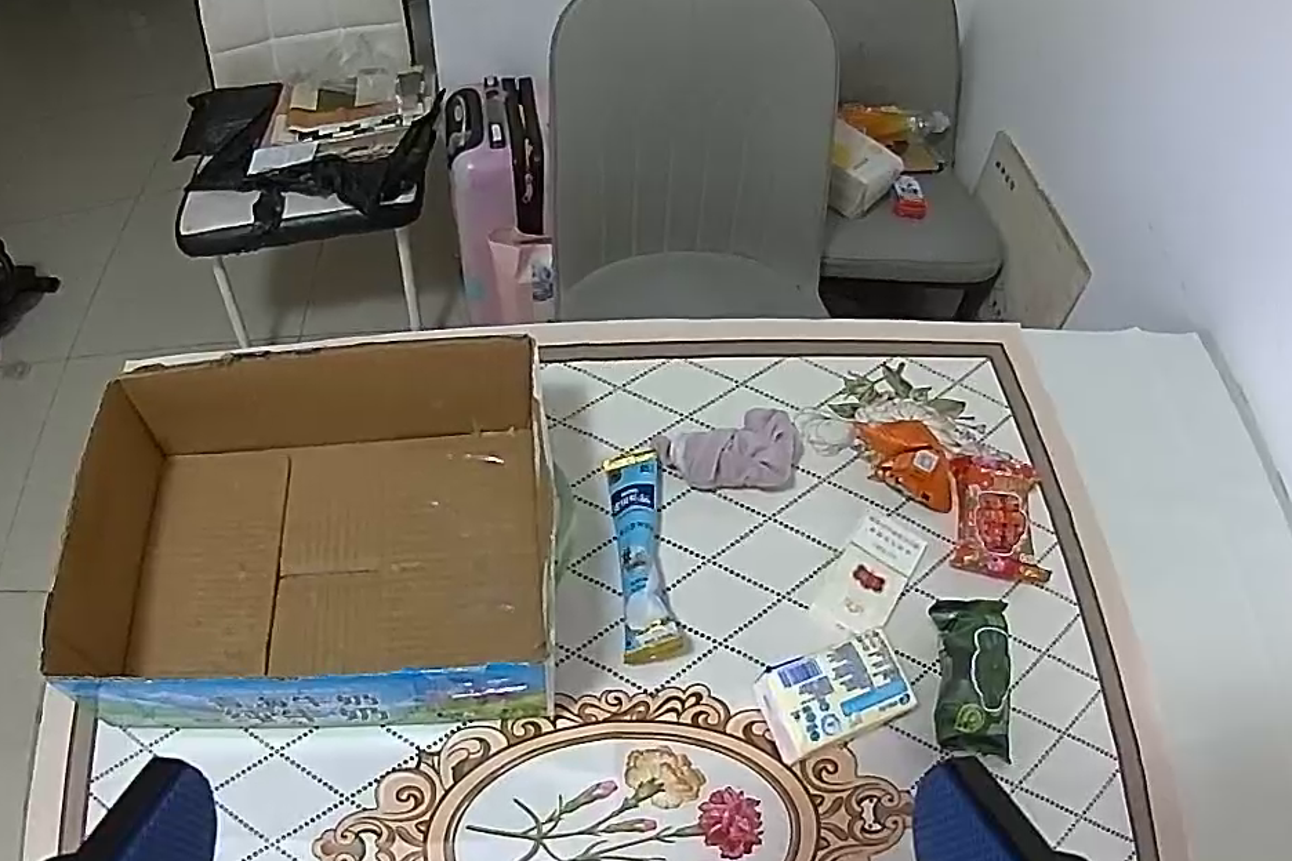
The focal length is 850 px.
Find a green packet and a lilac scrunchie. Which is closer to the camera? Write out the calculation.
Green packet: pixel (972, 674), depth ~ 53.1 cm
Lilac scrunchie: pixel (737, 453), depth ~ 68.3 cm
Compare the depths: 53.1 < 68.3
Closer: green packet
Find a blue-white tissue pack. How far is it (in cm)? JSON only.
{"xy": [837, 694], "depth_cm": 53.4}
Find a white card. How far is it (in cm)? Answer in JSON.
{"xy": [875, 573], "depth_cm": 61.9}
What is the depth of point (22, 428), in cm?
162.5
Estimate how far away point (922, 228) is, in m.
1.274
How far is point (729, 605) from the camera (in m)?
0.618
